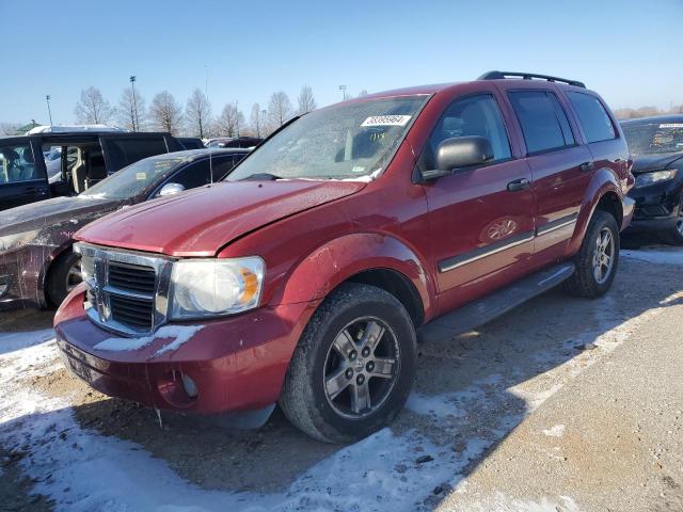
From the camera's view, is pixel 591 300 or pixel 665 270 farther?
pixel 665 270

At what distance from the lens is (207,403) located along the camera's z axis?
2.21m

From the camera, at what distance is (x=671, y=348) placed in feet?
12.0

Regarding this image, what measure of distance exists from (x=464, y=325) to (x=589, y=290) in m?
2.13

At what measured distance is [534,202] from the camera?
147 inches

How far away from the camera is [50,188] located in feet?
23.3

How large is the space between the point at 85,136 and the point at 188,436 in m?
5.60

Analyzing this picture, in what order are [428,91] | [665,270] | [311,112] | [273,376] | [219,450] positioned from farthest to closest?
1. [665,270]
2. [311,112]
3. [428,91]
4. [219,450]
5. [273,376]

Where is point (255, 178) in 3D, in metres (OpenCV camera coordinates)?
(-0.57, -0.51, 3.43)

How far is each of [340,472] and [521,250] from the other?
2.09 m

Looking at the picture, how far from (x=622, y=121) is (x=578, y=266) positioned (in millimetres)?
5313

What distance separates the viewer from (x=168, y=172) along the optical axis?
18.3 ft

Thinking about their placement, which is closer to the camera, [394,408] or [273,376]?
[273,376]

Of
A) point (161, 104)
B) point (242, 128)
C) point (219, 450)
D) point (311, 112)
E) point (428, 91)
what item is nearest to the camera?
point (219, 450)

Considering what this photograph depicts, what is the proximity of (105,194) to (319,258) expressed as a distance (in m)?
3.99

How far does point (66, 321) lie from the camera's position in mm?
2840

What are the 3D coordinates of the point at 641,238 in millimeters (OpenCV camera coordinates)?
(4268, -250, 7391)

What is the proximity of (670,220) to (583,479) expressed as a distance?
5.53m

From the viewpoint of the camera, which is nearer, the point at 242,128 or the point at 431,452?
the point at 431,452

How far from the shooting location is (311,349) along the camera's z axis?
2412 millimetres

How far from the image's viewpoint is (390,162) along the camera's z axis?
2.95m

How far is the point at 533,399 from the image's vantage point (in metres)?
3.03

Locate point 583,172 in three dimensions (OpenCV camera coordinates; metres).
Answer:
(2.00, -0.69, 4.31)
